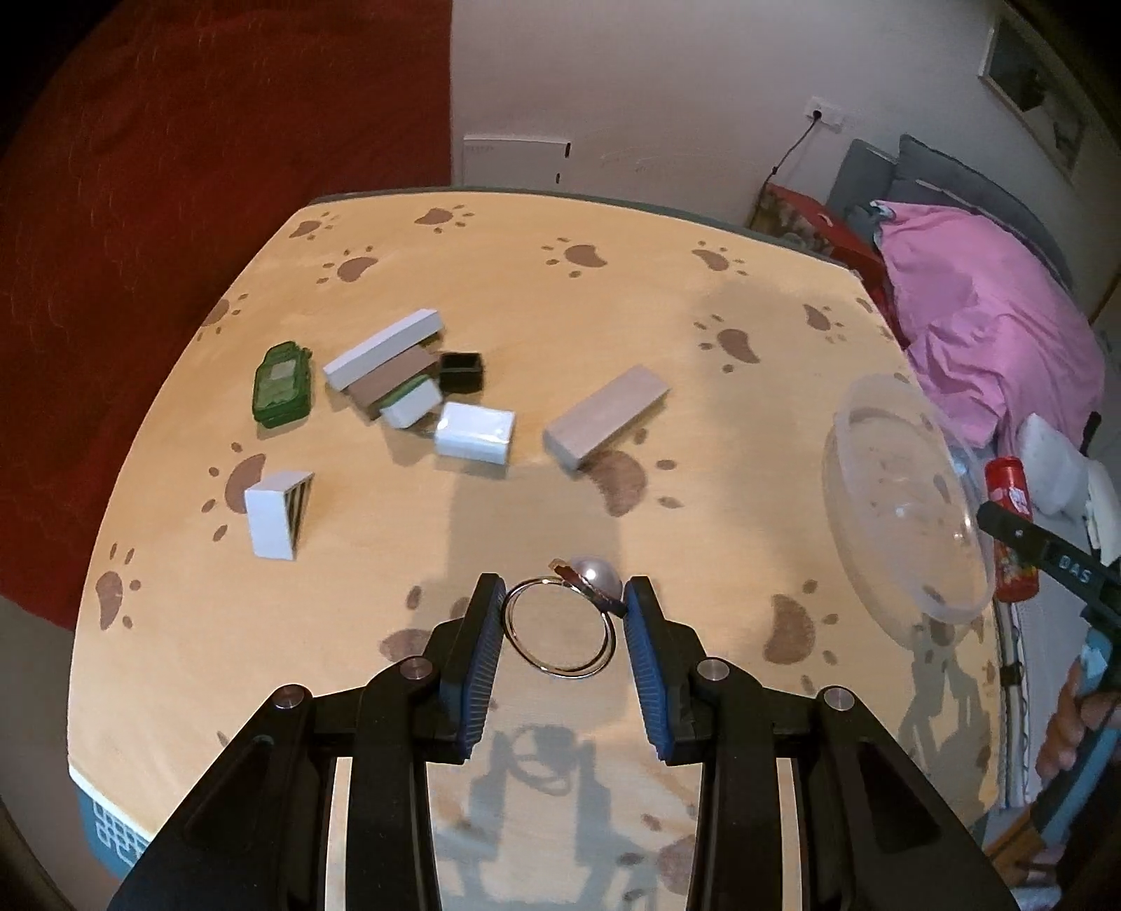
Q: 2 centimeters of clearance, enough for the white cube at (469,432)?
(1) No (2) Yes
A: 1
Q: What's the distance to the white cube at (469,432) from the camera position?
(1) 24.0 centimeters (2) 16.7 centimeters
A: 1
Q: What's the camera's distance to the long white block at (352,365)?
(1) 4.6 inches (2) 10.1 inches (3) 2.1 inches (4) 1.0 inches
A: 2
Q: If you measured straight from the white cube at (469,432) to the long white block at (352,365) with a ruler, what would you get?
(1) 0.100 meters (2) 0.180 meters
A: 1
